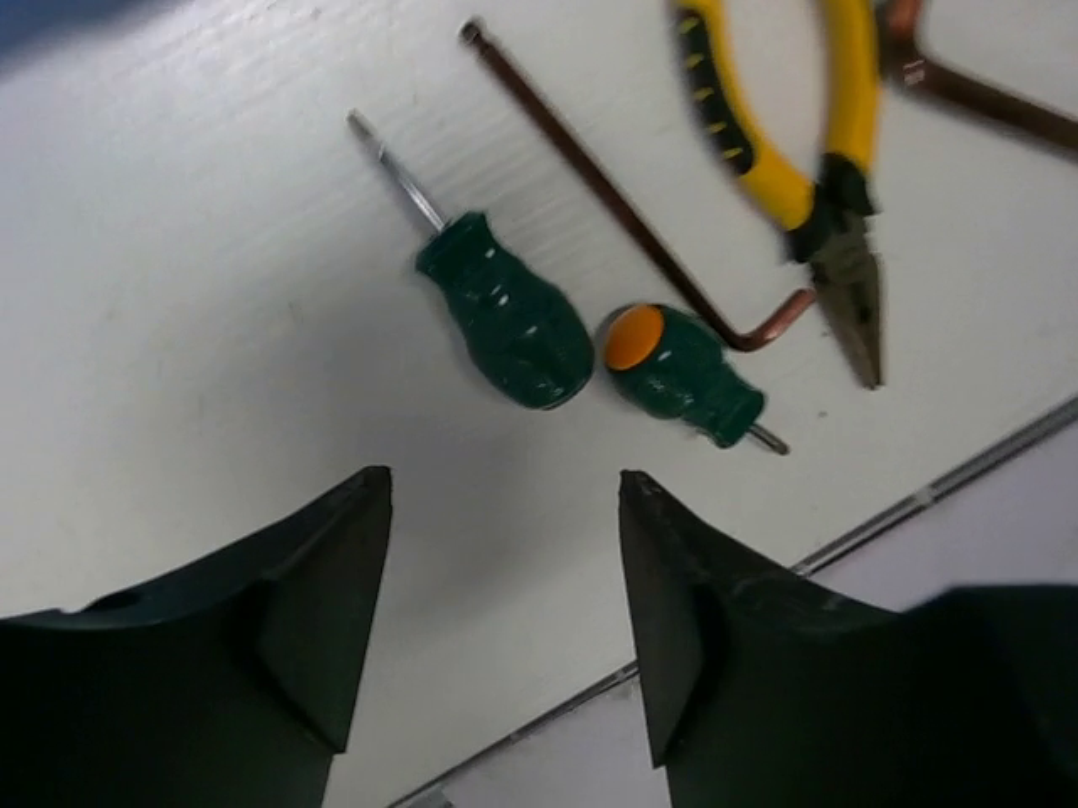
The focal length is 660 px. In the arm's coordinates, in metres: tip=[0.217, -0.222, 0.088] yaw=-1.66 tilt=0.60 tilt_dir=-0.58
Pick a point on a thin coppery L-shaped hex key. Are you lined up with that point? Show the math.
Thin coppery L-shaped hex key: pixel (474, 34)
Where the gripper would land if lowered straight down: (442, 384)
Gap right in the image ~ 0.012 m
Gap up in the image ~ 0.100 m
Image right, in the arm's axes = (cos(yaw), sin(yaw)) = (cos(-1.66), sin(-1.66)) = (-0.089, -0.996)
Image up, in the arm's axes = (-sin(yaw), cos(yaw)) = (0.996, -0.089)
Move = gap right * image right + gap up * image up = 0.012 * (-0.089, -0.996) + 0.100 * (0.996, -0.089) = (0.099, -0.021) m
New position = tip + move = (0.217, -0.222) + (0.099, -0.021) = (0.316, -0.243) m
Length of the move = sqrt(0.099**2 + (-0.021)**2) = 0.101 m
Lined up (within 0.02 m)? 0.101 >= 0.02, so no
